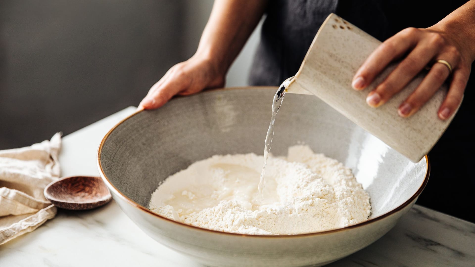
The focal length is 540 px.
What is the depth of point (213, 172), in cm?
67.1
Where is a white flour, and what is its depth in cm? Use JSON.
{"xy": [284, 194], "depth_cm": 61.7}
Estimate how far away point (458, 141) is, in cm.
72.5
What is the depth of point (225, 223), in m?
0.541
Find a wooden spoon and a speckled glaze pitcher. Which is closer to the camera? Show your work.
Wooden spoon: at (78, 193), depth ≈ 63.0 cm
Speckled glaze pitcher: at (351, 102), depth ≈ 49.6 cm
Depths: 49.6 < 63.0
Answer: speckled glaze pitcher
